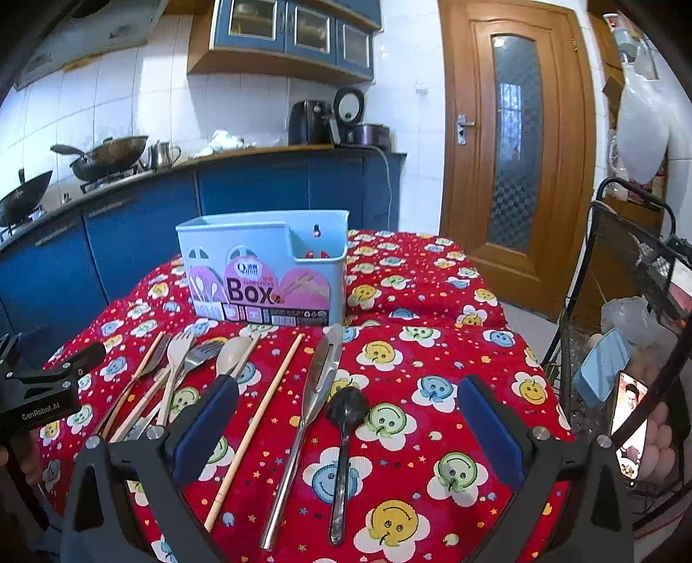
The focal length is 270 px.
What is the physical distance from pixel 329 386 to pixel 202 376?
0.114 metres

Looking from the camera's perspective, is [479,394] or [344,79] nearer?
[479,394]

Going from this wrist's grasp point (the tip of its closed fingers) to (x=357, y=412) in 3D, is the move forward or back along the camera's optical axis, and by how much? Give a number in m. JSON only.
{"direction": "forward", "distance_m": 0.037}

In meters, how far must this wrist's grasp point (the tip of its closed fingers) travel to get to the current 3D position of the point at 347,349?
0.107

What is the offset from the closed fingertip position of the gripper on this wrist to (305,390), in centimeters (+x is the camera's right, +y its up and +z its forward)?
(-3.2, -2.9, 5.5)

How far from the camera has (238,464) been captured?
13.3 centimetres

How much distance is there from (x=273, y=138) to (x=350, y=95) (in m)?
0.562

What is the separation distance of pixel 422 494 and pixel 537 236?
148.1 centimetres

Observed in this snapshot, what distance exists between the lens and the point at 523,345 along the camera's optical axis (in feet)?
0.743

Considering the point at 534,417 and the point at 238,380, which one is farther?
the point at 238,380

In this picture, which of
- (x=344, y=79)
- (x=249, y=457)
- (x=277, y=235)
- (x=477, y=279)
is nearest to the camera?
(x=249, y=457)

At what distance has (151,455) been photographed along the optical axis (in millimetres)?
49

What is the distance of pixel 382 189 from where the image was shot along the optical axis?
1.416 meters

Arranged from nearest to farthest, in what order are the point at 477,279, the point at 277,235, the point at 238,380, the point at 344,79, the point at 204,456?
1. the point at 204,456
2. the point at 238,380
3. the point at 277,235
4. the point at 477,279
5. the point at 344,79

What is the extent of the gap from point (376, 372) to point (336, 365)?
34 mm

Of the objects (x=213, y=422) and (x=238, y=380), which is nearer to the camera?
(x=213, y=422)

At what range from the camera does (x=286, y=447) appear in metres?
0.150

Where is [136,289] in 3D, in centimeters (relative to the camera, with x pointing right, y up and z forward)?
(-37.0, 2.0, 35.9)

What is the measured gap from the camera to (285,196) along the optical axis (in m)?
0.950

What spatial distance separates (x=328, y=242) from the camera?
29.2cm

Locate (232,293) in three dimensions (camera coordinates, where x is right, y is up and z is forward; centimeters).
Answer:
(-12.1, 0.8, 26.3)

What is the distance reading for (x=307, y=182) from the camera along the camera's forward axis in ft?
3.314

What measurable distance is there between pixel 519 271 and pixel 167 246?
5.384 feet

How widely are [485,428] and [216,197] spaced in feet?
2.947

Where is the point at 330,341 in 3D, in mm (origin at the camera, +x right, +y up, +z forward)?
(-15, -37, 241)

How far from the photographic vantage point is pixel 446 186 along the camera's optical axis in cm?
135.2

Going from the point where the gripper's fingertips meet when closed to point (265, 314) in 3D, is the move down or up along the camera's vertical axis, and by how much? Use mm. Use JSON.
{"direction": "up", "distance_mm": 22}
